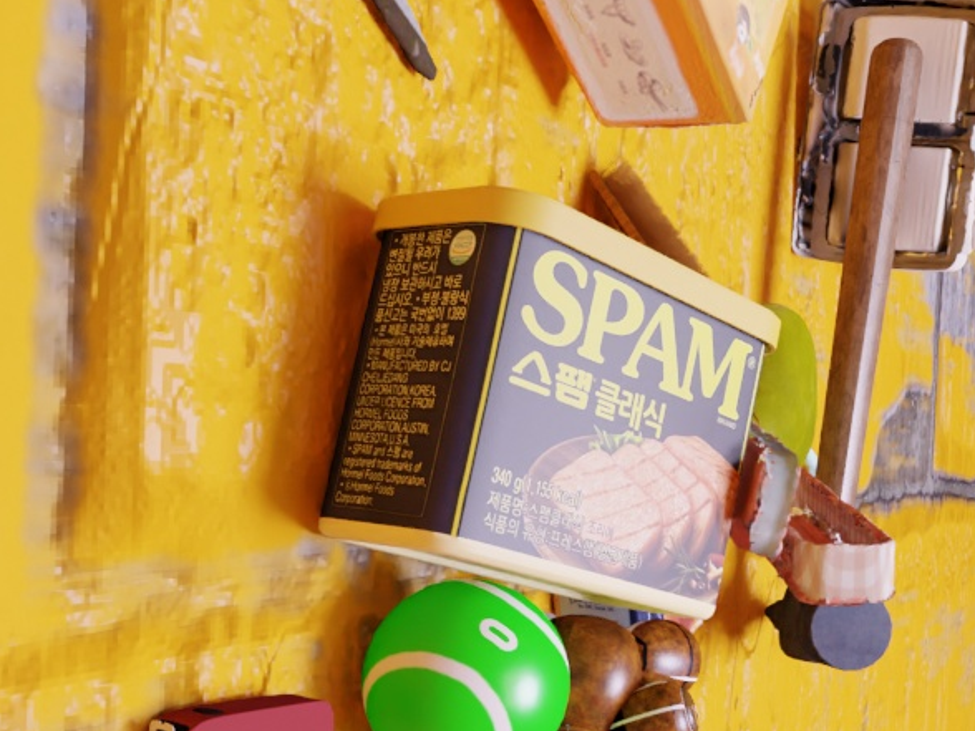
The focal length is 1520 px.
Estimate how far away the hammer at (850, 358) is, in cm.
77.7
